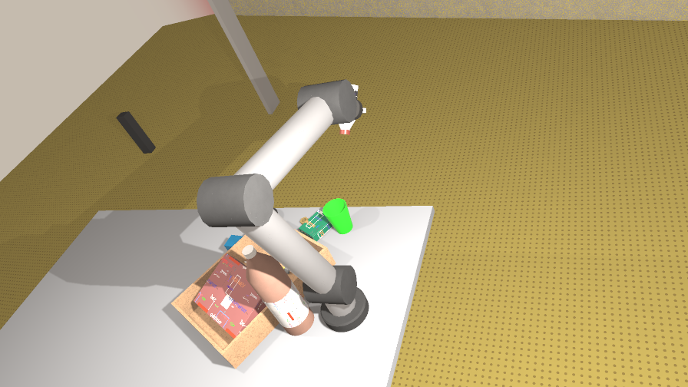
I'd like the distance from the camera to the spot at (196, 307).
Roughly 5 feet.

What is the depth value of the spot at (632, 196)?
Roughly 8 feet.

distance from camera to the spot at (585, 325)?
Roughly 7 feet.

